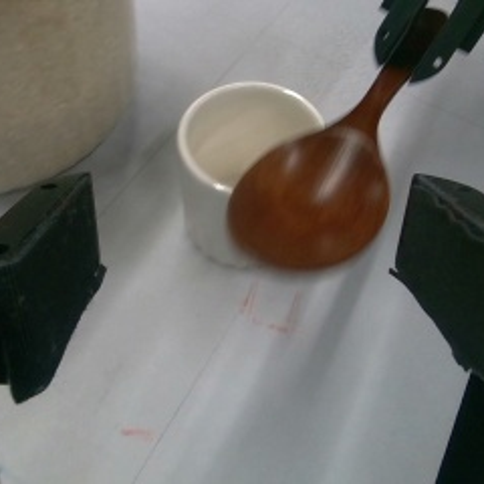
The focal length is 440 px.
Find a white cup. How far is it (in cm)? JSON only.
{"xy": [247, 115], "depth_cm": 20.6}
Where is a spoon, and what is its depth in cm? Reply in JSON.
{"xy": [309, 196], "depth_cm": 14.8}
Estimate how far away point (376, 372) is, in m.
0.206
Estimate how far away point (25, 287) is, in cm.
7.7
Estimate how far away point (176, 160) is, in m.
0.261
